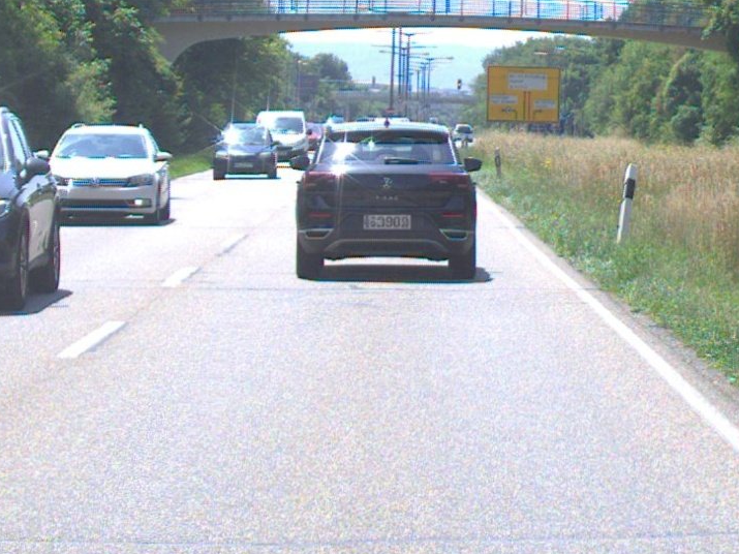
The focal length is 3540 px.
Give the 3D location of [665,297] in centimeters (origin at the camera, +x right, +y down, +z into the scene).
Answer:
(248, 17, 2964)

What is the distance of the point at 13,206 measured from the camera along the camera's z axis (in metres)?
29.0

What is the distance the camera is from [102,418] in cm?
1829

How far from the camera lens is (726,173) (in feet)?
156

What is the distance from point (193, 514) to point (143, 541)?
2.80 feet

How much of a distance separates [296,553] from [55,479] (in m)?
2.76

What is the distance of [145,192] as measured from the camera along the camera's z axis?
2075 inches

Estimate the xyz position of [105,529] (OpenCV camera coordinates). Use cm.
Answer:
(-98, 94, 1333)

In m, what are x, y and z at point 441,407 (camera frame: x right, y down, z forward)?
(0.39, 0.69, 18.91)

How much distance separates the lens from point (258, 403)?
19377 millimetres

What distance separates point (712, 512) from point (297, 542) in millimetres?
1870

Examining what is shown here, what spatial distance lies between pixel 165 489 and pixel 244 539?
1.80 m

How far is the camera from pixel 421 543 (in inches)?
508

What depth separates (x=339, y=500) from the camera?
47.1 feet

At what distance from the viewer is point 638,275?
3356 cm

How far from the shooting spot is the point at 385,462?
629 inches
